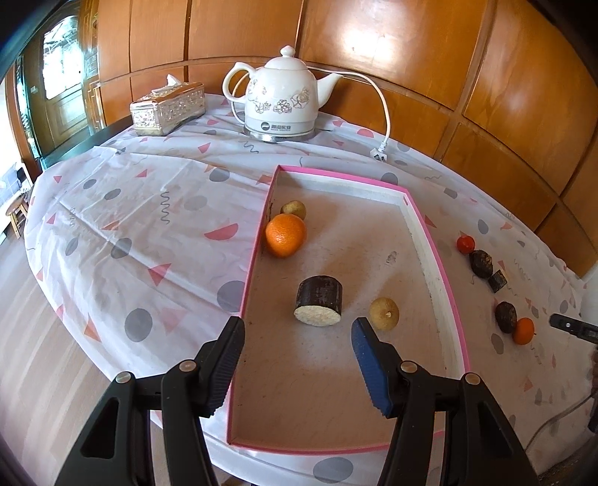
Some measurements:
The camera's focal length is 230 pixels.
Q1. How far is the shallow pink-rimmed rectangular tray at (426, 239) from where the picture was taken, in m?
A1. 0.235 m.

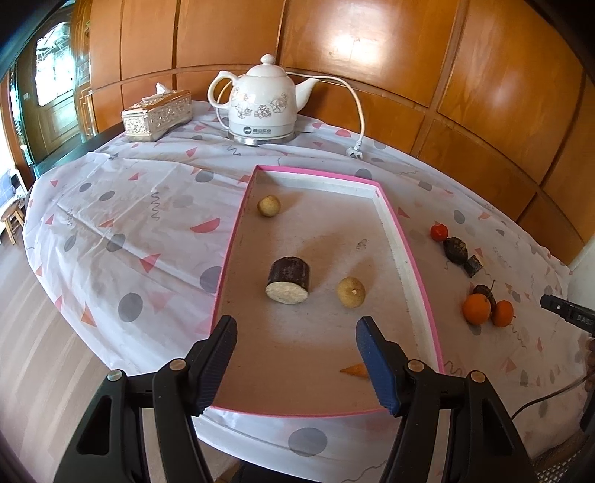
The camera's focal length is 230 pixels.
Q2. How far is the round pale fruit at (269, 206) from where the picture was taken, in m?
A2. 0.259 m.

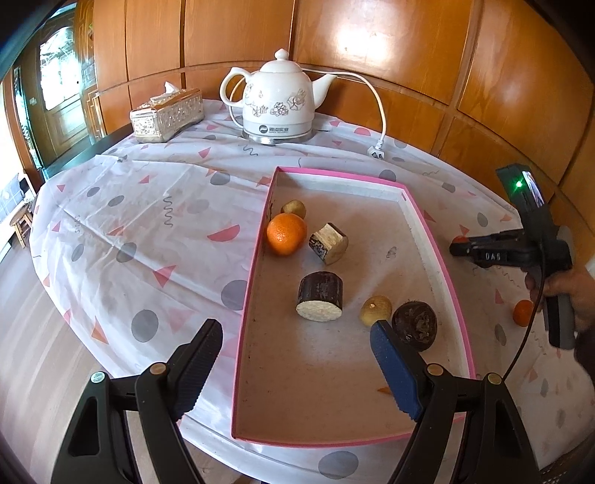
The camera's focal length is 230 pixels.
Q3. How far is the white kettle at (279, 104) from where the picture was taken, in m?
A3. 0.342 m.

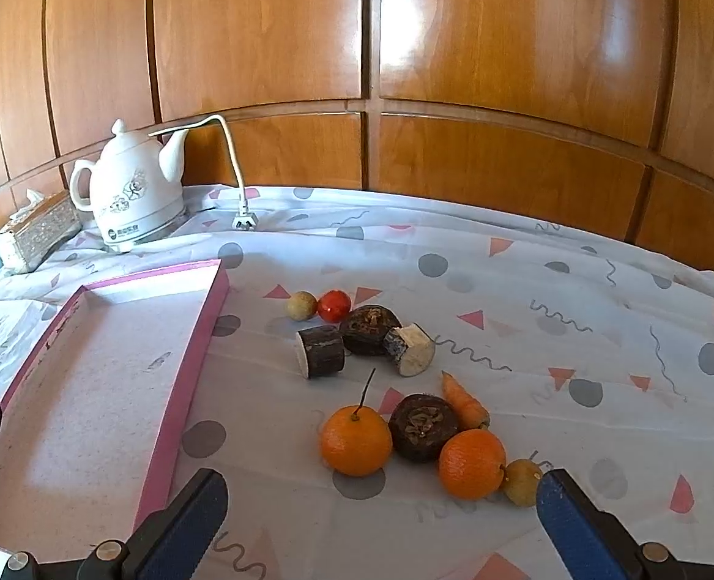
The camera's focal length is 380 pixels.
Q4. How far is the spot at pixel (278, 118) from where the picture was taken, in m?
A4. 0.509 m.

